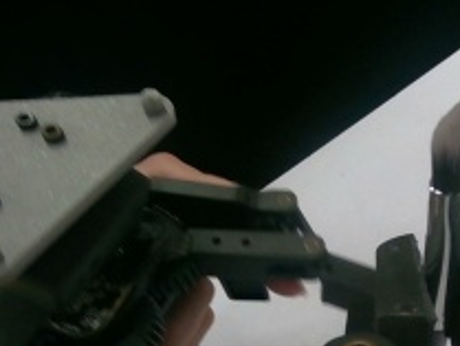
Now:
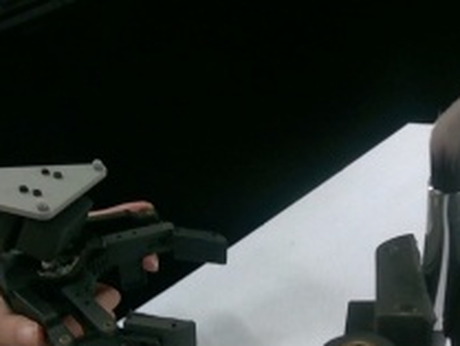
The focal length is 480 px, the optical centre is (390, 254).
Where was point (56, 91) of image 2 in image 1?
[94, 18]
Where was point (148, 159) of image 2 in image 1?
[190, 92]
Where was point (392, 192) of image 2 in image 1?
hidden
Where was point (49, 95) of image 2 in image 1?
[87, 23]
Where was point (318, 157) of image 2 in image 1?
[364, 90]
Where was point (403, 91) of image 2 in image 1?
[457, 15]
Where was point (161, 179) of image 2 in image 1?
[204, 113]
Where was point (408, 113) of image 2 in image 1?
out of view
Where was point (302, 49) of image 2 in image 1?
out of view
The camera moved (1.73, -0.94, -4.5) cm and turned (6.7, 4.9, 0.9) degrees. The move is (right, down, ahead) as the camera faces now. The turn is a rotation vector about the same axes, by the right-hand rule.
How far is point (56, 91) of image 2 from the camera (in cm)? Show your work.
In image 1: (94, 18)
Lens distortion: too large to triangulate
Estimated depth ~ 91.6 cm
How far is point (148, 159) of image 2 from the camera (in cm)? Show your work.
In image 1: (190, 92)
Lens distortion: small
With the camera's turn undone = (190, 92) rotated by (-6.7, -4.9, -0.9) degrees = (145, 151)
Disparity in y = 151 - 159 = -8 px, too small to triangulate
Estimated depth ~ 103.4 cm
